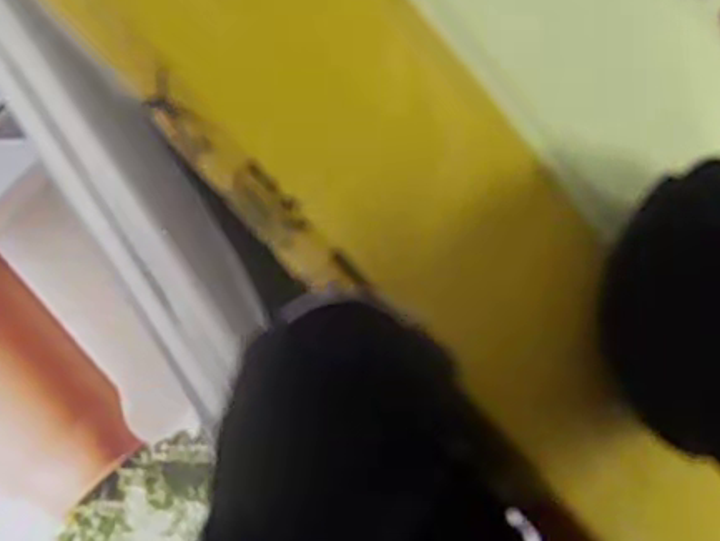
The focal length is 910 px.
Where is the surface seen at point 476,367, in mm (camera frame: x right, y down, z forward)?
(10, 9, 81)

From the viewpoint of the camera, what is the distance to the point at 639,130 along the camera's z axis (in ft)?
0.346

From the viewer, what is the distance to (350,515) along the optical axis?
0.232 ft

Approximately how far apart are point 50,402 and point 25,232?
83 mm

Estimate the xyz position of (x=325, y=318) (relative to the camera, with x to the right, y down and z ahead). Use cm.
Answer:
(-0.3, 0.4, 7.9)

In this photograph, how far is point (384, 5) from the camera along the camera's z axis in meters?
0.090

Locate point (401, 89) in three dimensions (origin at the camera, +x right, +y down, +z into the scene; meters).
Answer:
(0.003, -0.016, 0.087)

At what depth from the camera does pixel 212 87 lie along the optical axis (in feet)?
0.262

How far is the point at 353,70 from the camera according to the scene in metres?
0.085

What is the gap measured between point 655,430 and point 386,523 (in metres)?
0.030

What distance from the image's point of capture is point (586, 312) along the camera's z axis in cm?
9.0

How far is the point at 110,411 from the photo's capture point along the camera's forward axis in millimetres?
429

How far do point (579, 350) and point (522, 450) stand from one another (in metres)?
0.013

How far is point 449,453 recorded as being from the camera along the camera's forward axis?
0.079 m

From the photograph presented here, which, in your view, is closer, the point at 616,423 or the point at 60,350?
the point at 616,423

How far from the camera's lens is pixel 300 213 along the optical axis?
79 mm

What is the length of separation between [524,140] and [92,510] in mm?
393
